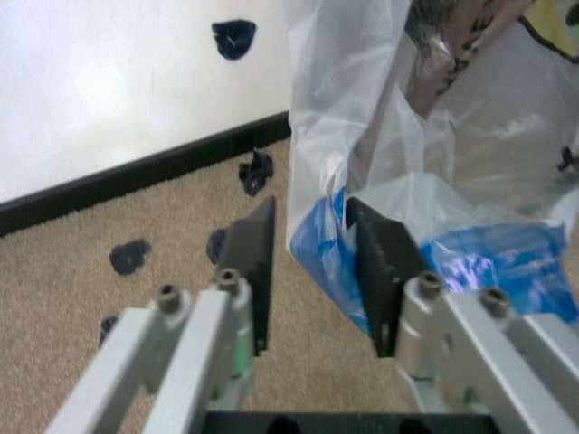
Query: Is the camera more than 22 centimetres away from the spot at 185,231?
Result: yes
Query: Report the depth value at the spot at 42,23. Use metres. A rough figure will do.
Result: The camera is 0.34 metres from the spot at 42,23.
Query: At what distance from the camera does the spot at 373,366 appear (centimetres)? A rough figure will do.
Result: Depth: 42 centimetres.
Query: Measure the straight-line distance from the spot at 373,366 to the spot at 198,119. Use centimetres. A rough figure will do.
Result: Approximately 41 centimetres.
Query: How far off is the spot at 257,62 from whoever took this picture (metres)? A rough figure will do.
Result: Roughly 0.48 metres.
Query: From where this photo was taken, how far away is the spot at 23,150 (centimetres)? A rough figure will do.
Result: Approximately 42 centimetres.
